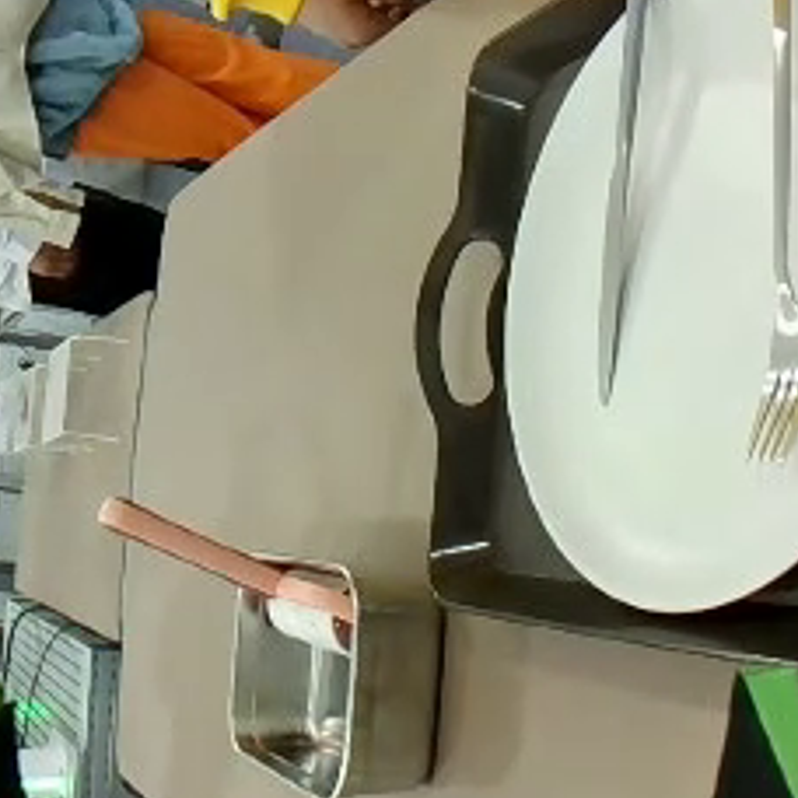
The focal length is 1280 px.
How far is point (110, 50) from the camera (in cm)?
204.0
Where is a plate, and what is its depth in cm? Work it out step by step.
Position in the image: (649, 488)
Edges: (669, 610), (769, 9)
Apparent span = sqrt((769 - 669)^2 + (610 - 9)^2) = 609 px
True span: about 23.1 cm
Depth = focal length * true span / apparent span = 1280 * 23.1 / 609 = 48.6 cm
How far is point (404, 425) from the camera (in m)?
0.743
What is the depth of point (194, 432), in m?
1.119
